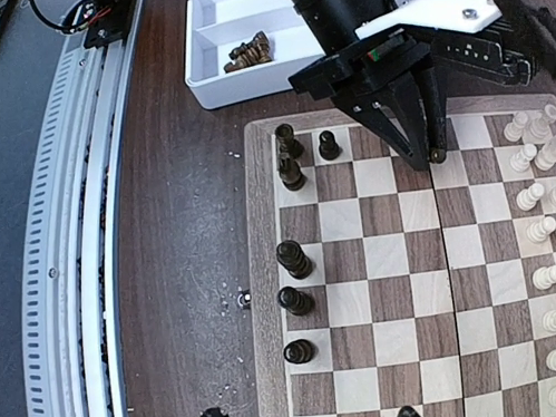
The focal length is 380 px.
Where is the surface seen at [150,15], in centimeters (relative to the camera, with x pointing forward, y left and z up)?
(44.3, 17.2, 25.8)

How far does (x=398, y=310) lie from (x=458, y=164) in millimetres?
121

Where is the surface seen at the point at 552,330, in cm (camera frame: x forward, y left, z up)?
(20.7, -19.2, -8.5)

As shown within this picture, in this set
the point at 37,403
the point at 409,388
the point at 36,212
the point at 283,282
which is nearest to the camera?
the point at 409,388

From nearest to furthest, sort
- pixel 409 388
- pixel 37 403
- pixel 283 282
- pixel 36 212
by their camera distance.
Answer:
pixel 409 388, pixel 283 282, pixel 37 403, pixel 36 212

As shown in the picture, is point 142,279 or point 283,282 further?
point 142,279

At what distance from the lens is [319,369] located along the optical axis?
0.241 metres

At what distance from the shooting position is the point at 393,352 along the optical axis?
0.769 feet

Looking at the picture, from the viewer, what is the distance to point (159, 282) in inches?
12.32

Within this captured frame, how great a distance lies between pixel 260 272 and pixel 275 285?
0.016 m

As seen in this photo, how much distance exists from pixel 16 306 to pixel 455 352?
419mm

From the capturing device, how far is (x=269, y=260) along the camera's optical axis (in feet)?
0.901

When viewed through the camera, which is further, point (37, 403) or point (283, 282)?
point (37, 403)

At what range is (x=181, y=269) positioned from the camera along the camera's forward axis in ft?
1.025

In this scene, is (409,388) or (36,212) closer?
(409,388)

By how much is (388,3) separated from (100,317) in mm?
339

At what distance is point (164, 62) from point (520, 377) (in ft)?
1.498

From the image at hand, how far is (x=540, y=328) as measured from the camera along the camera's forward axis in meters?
0.215

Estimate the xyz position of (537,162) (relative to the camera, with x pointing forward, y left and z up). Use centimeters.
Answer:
(25.1, -20.6, 3.9)

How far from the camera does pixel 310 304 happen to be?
25.4 centimetres

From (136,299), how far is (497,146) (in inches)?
13.03

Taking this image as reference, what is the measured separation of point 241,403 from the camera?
266mm

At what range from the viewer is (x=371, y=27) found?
186 mm
